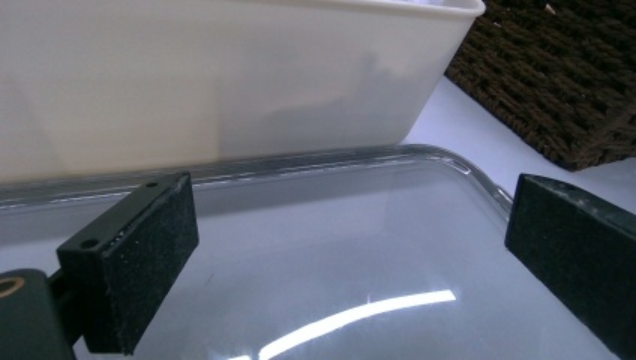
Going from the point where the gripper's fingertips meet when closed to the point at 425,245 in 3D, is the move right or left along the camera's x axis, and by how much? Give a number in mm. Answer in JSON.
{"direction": "right", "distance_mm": 36}

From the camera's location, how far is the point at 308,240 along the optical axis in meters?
0.128

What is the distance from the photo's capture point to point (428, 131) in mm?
205

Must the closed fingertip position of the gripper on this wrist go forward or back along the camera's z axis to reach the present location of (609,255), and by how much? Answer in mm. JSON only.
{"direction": "back", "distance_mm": 52}

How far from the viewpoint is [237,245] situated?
0.121 metres

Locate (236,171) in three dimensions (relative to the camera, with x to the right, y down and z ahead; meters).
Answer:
(-0.036, -0.004, 0.146)

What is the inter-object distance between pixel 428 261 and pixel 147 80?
0.405 ft

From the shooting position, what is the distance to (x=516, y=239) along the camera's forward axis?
0.078 meters

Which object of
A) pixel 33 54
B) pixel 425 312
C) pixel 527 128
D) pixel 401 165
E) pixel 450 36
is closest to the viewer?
pixel 33 54

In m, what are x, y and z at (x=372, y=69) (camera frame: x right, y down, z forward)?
(0.023, -0.046, 0.135)

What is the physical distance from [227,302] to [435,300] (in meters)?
0.074

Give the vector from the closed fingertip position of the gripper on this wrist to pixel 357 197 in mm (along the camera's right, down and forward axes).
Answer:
(9, 6, 38)

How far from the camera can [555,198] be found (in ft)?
0.224

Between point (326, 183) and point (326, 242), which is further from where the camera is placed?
point (326, 183)

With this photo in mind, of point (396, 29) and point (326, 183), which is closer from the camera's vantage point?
point (396, 29)

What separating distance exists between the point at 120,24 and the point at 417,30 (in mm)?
103

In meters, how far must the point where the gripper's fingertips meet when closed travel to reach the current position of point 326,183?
0.041

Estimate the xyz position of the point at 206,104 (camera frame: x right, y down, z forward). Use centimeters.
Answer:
(-4.2, -2.8, 12.1)

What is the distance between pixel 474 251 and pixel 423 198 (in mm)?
32

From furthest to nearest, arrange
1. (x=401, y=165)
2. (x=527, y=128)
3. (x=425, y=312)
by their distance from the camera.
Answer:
(x=527, y=128) > (x=401, y=165) > (x=425, y=312)

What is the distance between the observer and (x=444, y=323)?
11.4cm

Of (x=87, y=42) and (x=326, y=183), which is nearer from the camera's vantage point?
(x=87, y=42)

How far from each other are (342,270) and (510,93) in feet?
0.606

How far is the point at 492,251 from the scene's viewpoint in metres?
0.142

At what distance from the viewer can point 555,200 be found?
6.8 centimetres

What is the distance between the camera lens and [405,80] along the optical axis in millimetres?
146

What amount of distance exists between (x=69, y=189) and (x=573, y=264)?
15.8 cm
